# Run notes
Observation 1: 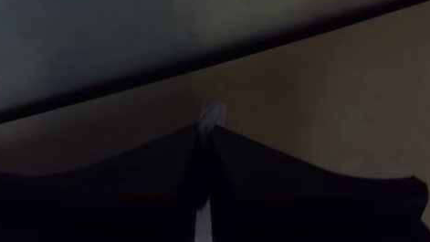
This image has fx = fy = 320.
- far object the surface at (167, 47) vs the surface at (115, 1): surface at (167, 47)
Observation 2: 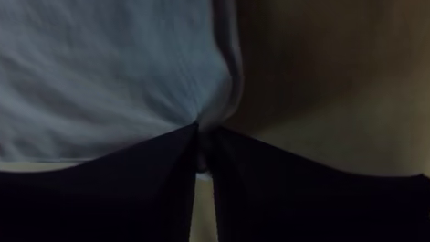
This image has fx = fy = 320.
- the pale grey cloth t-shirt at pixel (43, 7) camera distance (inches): 3.6
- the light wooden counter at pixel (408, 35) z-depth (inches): 3.6
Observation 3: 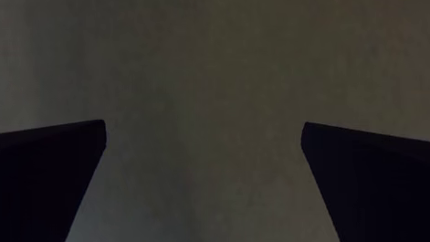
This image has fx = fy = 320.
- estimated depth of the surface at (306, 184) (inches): 9.6
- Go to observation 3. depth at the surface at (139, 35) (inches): 9.4
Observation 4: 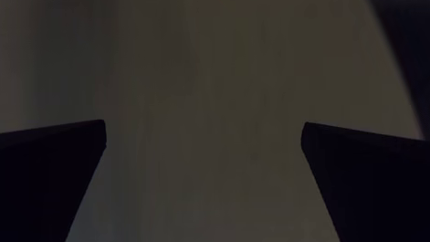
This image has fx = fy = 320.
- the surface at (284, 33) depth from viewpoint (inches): 12.8
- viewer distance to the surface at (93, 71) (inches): 11.9
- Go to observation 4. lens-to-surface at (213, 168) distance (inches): 11.2
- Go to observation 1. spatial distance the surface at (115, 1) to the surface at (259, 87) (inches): 3.6
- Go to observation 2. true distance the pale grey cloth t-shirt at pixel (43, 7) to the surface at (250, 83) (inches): 3.0
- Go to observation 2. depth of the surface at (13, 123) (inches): 4.5
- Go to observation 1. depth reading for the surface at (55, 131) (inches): 7.3
